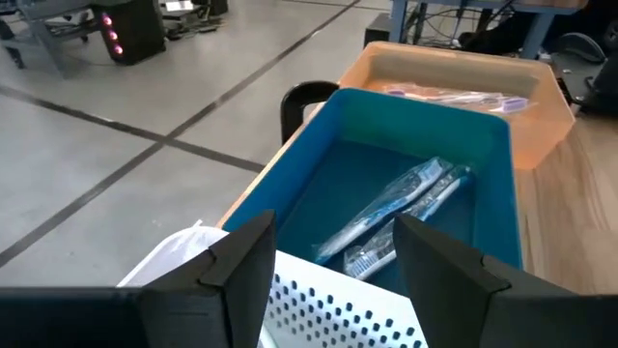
Operator: Quick one: the surface at (217, 72) nearer the lens than the surface at (598, 211)?
Robot: no
Operator: How far off is the surface at (492, 162) from whoever took this picture? Measure in centimetres. Roughly is fine.
Robot: 31
Operator: Distance of the surface at (395, 75) from the lens? Measure in centimetres. Roughly is fine.
Robot: 52
Operator: Say the depth of the surface at (117, 84). Measure in centimetres. Roughly is fine.
Robot: 254
Operator: what is distance between the surface at (117, 84) and the surface at (588, 287)
Measure in centimetres. Roughly is fine.
Robot: 304
